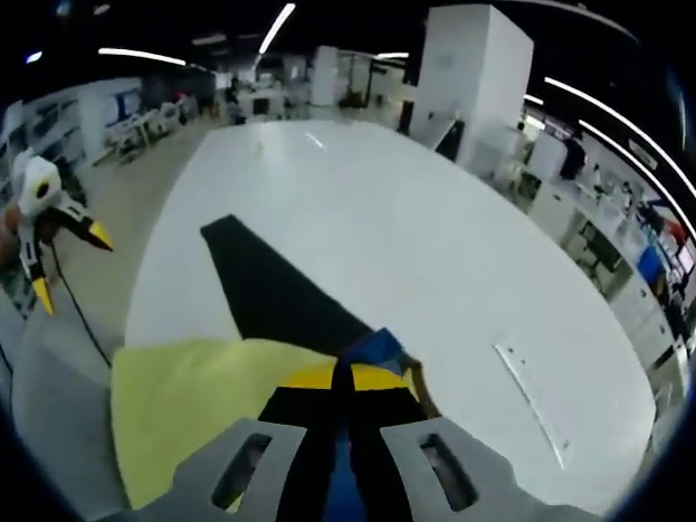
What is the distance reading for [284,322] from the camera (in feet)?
1.039

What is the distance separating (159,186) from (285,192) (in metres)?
2.620

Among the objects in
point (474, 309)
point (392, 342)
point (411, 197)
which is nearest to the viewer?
point (392, 342)

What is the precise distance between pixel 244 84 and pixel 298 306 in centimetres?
585.8

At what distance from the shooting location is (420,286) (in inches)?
15.61

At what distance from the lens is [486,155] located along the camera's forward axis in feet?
7.282

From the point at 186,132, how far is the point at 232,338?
19.595 ft

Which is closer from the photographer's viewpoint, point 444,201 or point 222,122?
point 444,201

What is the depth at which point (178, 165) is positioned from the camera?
2.470 metres

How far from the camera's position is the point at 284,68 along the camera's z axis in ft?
13.019

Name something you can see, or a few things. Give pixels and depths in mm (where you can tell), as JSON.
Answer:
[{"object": "floor", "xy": [124, 203]}, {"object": "big white oval worktop", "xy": [359, 231], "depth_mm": 493}, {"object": "tall white column", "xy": [476, 75]}]

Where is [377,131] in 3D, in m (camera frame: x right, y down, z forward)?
(0.183, -0.802, 1.304)

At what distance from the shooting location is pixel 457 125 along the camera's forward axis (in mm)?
2075

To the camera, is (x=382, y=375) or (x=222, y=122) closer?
(x=382, y=375)

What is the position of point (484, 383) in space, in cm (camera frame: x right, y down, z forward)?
(19.7, 17.7, 26.6)

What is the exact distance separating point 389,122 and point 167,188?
4.386m

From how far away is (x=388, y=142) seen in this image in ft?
3.653

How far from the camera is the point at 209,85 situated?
357.8 centimetres
